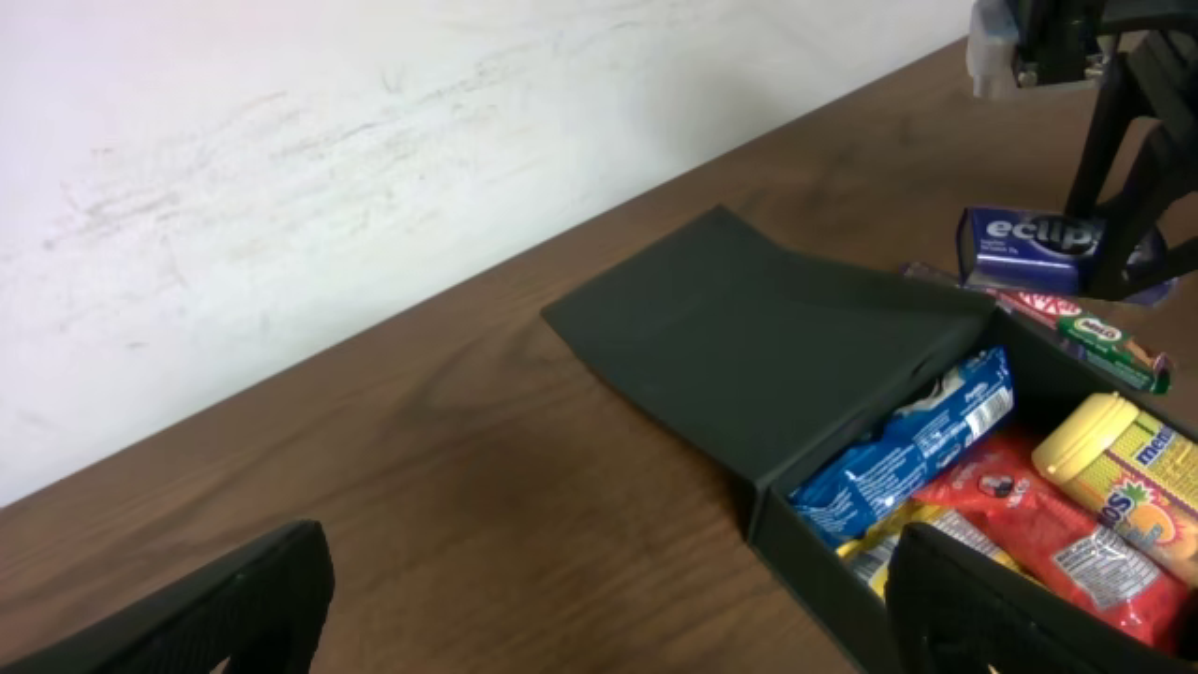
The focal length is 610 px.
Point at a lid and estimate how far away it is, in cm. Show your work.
Pixel: (1105, 414)
Edges: (1043, 475), (1122, 399)
Apparent span = sqrt((1122 - 1043)^2 + (475 - 399)^2) = 110 px
Physical span ≈ 5.6 cm
Distance from the camera = focal length * physical span / apparent span = 610 * 5.6 / 110 = 31.1 cm
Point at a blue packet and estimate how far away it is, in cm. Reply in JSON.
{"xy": [880, 470], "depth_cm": 34.6}
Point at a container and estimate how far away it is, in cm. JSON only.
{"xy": [1120, 461], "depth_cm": 30.0}
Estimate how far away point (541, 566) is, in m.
0.38
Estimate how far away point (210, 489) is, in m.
0.44
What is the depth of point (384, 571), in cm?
38.8
